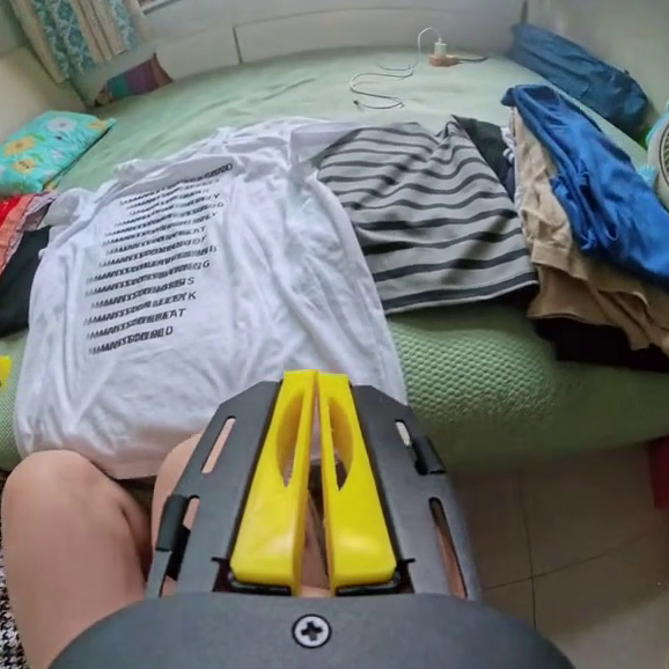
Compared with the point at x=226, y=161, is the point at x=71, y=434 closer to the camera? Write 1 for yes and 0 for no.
1
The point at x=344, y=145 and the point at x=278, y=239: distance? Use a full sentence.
The segment joining the point at x=344, y=145 and the point at x=278, y=239 has a length of 18.7 cm.
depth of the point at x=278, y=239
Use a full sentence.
The point at x=278, y=239 sits 41.4 cm from the camera.
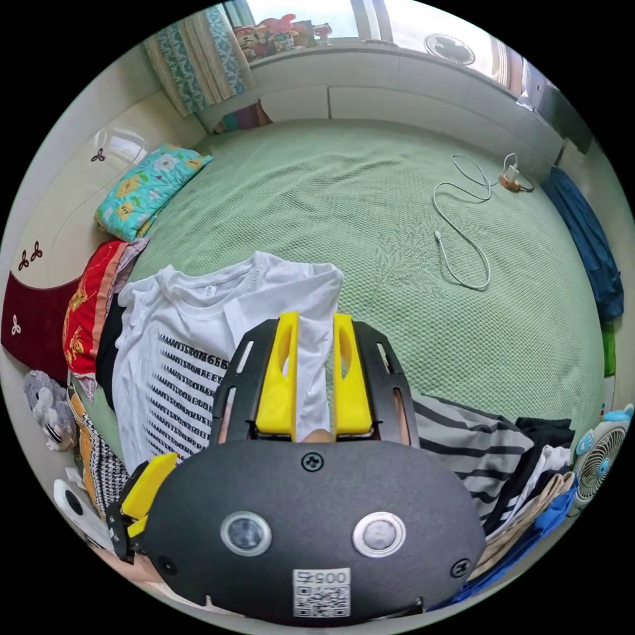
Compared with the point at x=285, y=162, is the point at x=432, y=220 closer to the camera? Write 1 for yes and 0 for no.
1
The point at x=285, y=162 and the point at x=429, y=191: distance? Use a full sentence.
The segment joining the point at x=285, y=162 and the point at x=429, y=191 has a length of 41.1 cm.
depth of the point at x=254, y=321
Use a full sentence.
The point at x=254, y=321 sits 26.0 cm from the camera.
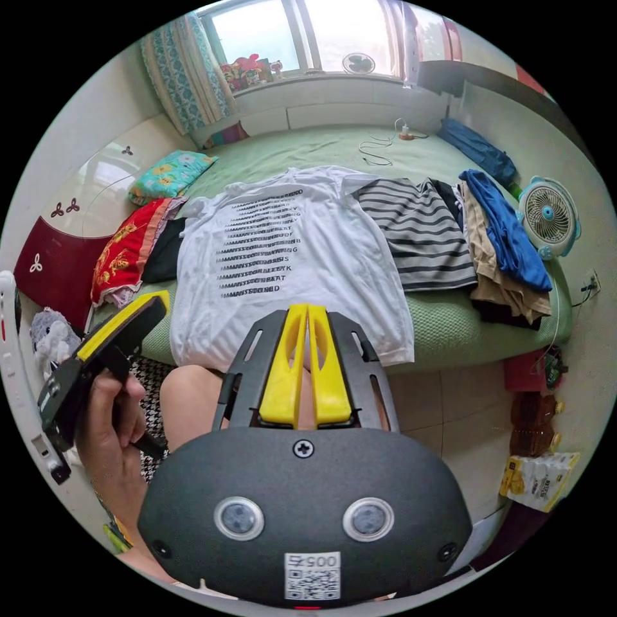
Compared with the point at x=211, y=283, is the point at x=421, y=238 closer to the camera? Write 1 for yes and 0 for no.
1
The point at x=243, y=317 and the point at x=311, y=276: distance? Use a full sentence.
The segment joining the point at x=243, y=317 and the point at x=311, y=276 has a length of 16.6 cm.
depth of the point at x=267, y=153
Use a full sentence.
The point at x=267, y=153 sits 69.9 cm from the camera.
